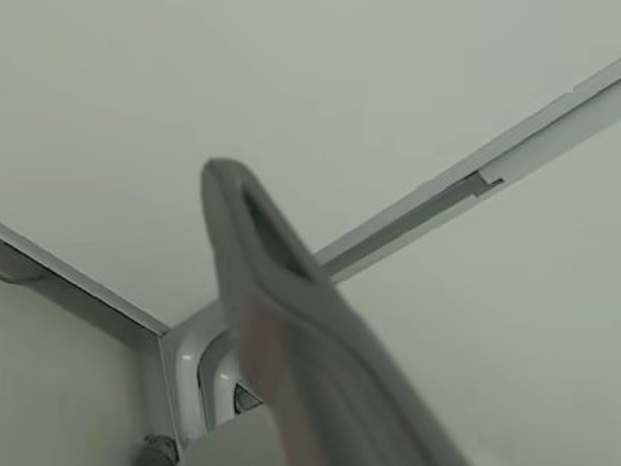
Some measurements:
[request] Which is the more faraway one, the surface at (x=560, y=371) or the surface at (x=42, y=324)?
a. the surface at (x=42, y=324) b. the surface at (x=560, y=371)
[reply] b. the surface at (x=560, y=371)
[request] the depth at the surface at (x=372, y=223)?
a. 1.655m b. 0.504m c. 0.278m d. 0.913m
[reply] d. 0.913m
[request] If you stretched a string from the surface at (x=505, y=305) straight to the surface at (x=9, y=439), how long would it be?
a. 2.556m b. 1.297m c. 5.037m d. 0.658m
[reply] d. 0.658m
